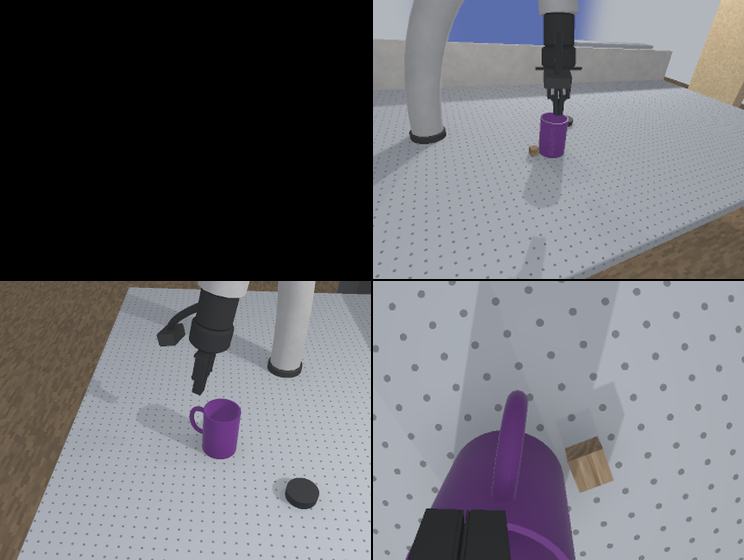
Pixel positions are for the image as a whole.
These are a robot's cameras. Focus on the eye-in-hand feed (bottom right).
> Say the depth of the block at <588, 464>. Round it.
Around 0.22 m.
> Say the depth of the mug at <523, 511>. Round it.
Around 0.15 m.
> Say the depth of point <376, 298>. Round it.
Around 0.20 m.
> Say the depth of point <604, 379>. Round it.
Around 0.23 m.
> Say the depth of point <710, 465>. Round it.
Around 0.25 m.
> Say the depth of point <569, 317>. Round it.
Around 0.21 m.
> Let me know the depth of point <520, 364>. Round it.
0.22 m.
